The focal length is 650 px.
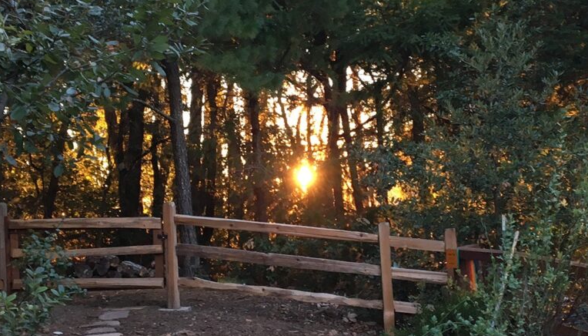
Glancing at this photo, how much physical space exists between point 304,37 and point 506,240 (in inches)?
301

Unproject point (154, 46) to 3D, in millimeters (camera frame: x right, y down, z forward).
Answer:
(-688, -597, 3188)

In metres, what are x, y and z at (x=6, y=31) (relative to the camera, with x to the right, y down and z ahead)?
(-1.41, -0.67, 3.19)

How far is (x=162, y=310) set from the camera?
6.88m

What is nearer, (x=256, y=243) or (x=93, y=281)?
(x=93, y=281)

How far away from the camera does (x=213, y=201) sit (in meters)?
16.2

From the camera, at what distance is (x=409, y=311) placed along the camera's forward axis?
6.32 metres

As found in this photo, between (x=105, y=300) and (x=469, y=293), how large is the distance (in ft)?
13.9

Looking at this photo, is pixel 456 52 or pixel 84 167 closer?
pixel 456 52

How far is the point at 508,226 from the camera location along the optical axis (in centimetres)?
457

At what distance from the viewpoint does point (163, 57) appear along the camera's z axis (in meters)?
3.37

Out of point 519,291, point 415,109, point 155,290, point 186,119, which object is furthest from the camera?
point 186,119

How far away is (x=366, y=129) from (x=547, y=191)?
8981 millimetres

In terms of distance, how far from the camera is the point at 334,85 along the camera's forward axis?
1257cm

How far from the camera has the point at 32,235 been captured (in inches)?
211

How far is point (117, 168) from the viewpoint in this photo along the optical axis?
55.6 ft

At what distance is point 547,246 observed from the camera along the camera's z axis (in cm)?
411

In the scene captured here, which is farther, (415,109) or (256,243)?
(415,109)

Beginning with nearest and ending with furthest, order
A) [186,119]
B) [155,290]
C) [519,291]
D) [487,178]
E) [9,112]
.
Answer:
[9,112] < [519,291] < [487,178] < [155,290] < [186,119]

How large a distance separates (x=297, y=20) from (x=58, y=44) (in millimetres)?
7349

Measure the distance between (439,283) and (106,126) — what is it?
1304cm

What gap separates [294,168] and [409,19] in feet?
16.0

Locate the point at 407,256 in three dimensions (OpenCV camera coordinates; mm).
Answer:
(1238, 961, 7044)
